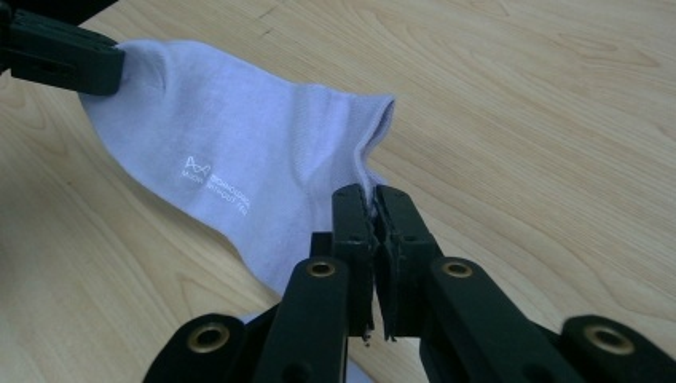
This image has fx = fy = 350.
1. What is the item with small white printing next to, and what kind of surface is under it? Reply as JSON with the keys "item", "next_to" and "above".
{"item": "sock", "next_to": "black gripper jaws", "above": "wood-grain surface"}
2. The cuff at (375, 120) and the surface at (603, 67): distance in inches? Round it.
8 in
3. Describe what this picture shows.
A light purple sock is being held by black robot grippers above a pale wood-grain surface.
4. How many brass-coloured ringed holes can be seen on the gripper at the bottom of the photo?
There are four brass-coloured ringed holes on it.
